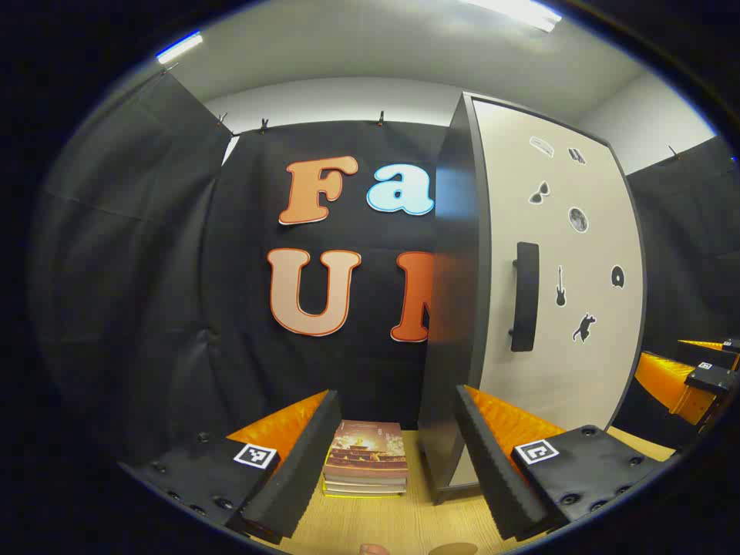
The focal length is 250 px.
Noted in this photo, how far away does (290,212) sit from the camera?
31.28 inches

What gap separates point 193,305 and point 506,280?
2.866 ft

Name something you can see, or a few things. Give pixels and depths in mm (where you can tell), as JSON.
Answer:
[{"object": "dark side panel", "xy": [452, 308], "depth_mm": 393}, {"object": "handle", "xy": [524, 297], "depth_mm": 235}, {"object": "table", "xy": [378, 524]}]

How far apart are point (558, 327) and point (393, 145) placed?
2.966 feet

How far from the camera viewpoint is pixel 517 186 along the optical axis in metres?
0.282

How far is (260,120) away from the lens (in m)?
0.910

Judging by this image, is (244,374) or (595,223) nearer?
(595,223)

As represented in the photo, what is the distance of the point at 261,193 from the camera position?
2.686 ft

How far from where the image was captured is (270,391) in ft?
2.471

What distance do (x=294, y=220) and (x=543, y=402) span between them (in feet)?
2.806

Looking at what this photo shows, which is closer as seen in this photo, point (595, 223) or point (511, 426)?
point (511, 426)

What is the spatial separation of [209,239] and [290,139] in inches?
22.27

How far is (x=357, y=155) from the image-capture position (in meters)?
0.839

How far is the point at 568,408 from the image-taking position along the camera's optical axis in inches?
9.69

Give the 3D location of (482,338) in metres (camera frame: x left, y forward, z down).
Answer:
(-0.138, 0.272, 0.085)

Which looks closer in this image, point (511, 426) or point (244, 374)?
point (511, 426)

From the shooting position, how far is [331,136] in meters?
0.857

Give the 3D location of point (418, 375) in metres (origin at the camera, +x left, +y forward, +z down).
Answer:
(-0.143, 0.682, 0.339)
